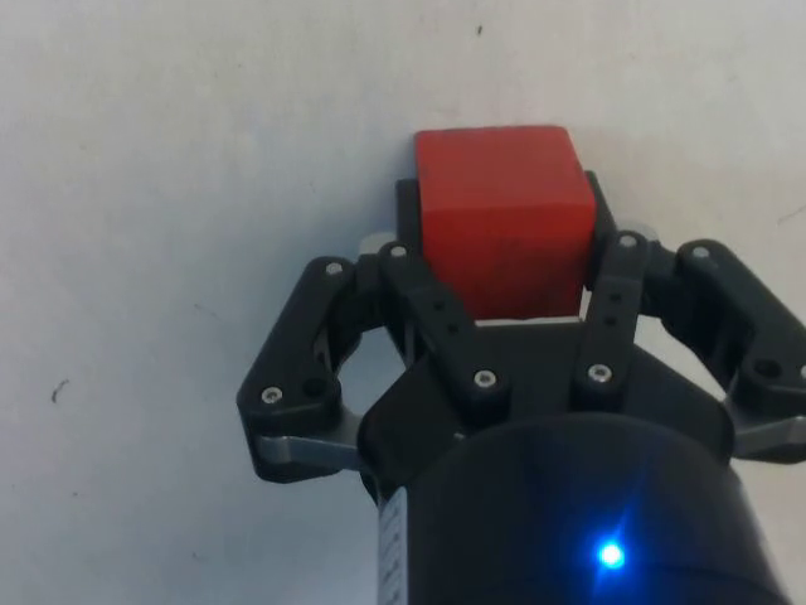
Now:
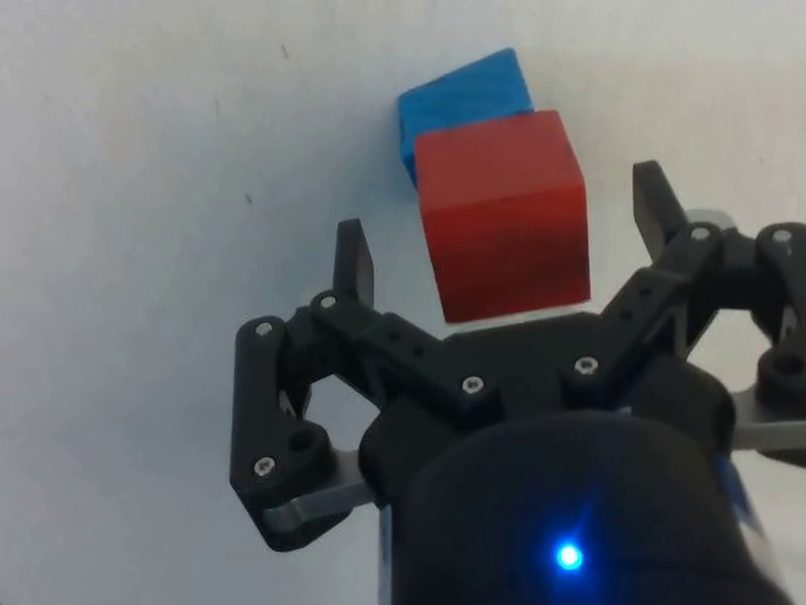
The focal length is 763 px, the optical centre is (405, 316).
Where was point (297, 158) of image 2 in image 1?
out of view
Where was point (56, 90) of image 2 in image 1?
out of view
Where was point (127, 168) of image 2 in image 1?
out of view
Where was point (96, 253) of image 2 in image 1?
out of view
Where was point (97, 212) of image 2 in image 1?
out of view
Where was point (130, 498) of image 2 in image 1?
out of view
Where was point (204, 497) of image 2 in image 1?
out of view
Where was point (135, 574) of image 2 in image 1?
out of view
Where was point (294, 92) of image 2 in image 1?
out of view
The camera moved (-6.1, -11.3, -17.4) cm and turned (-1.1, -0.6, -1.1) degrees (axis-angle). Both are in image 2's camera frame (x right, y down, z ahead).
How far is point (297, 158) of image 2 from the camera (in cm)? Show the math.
Match in image 1: out of view, so can't triangulate
Estimated depth: about 32.4 cm
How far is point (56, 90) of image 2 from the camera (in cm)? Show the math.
Match in image 1: out of view, so can't triangulate
Estimated depth: about 30.3 cm
